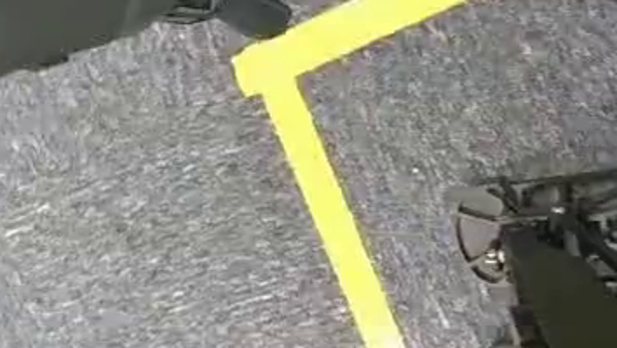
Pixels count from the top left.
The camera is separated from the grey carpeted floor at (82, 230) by 29.6 in.
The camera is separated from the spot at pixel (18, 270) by 32.2 in.
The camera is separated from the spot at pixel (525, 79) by 19.3 in.
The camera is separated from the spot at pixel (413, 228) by 22.2 in.
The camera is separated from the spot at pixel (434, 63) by 20.5 in.
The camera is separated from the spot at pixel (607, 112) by 18.3 in.
